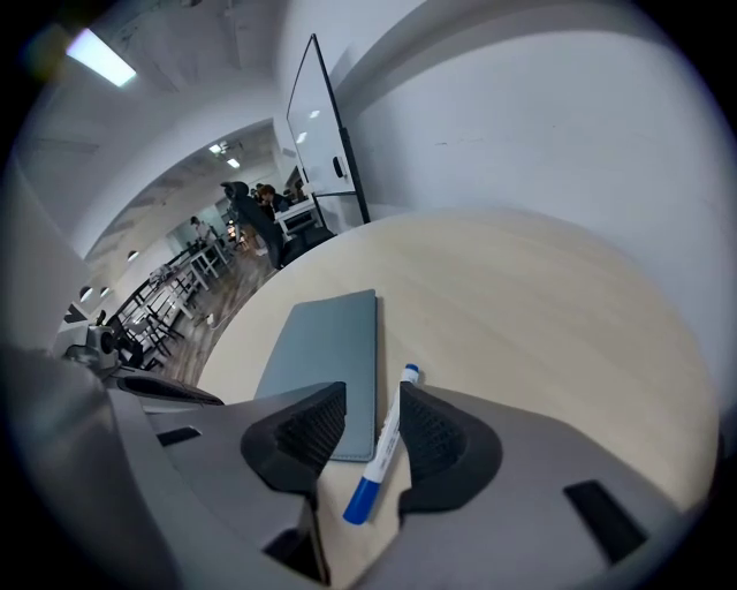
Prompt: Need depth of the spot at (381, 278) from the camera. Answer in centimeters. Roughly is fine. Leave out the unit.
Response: 31

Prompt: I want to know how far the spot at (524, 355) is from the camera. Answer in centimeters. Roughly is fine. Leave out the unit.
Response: 14

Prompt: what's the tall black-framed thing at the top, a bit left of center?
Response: It's a whiteboard on a stand.

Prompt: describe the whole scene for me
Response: A wrist-view fisheye shot of a gripper over a light wood round-edged table, with a grey-blue notebook-like item and a white and blue marker on it. Behind the table are a white wall and a whiteboard on a stand. Off to the left is an open office-like room with desks, chairs and a few people.

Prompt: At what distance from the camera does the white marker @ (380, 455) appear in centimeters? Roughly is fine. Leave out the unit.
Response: 11

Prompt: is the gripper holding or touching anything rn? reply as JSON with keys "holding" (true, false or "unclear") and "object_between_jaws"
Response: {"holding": "unclear", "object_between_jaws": "white marker with blue ends"}

